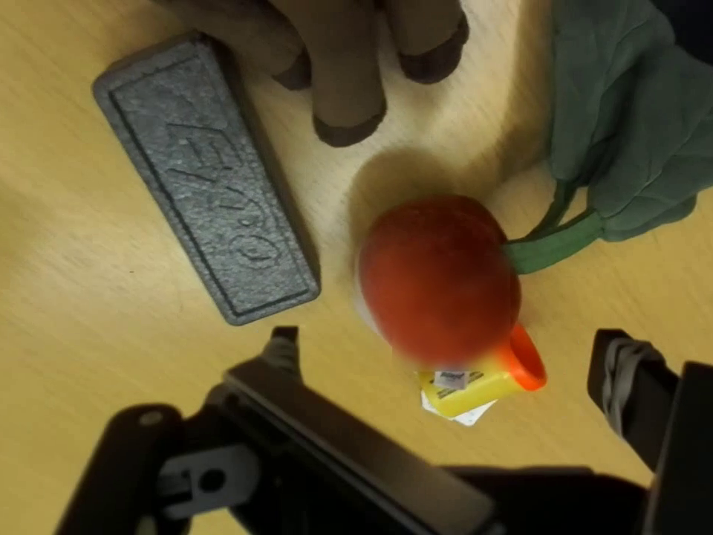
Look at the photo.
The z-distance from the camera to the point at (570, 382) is 345 mm.
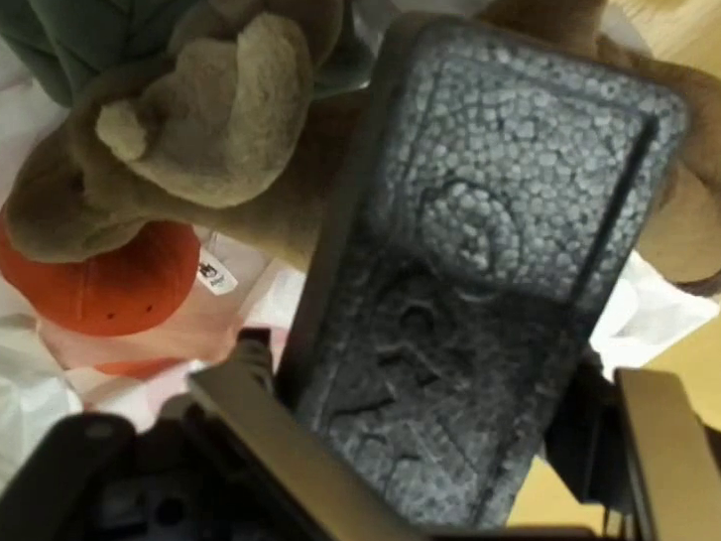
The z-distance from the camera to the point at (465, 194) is 125 mm.
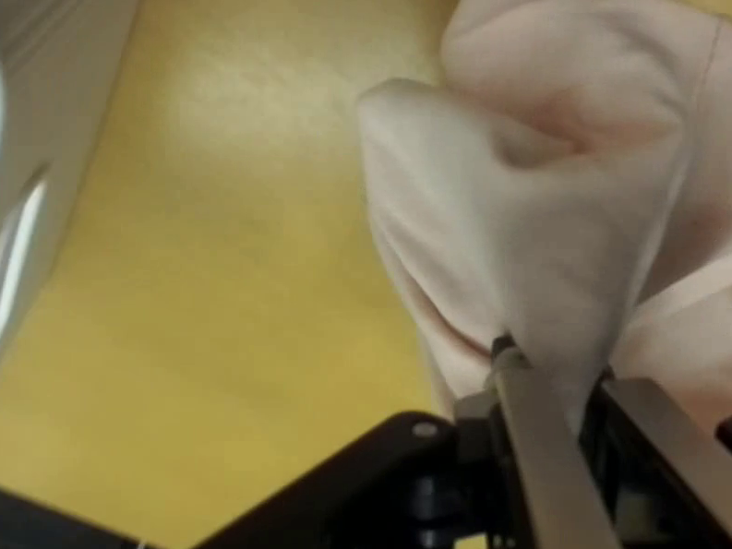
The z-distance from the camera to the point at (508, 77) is 170 mm.
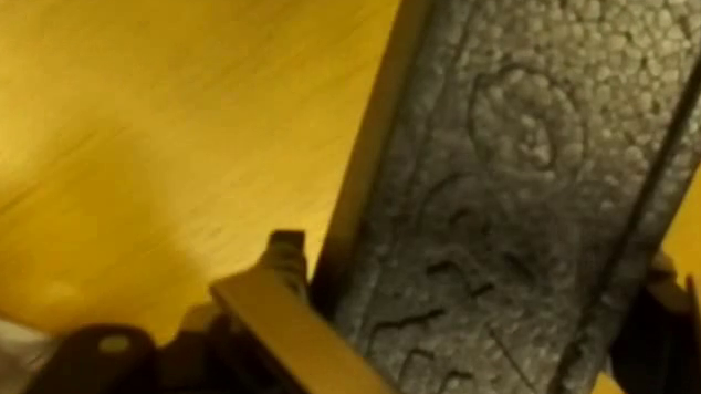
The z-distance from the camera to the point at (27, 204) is 254 mm.
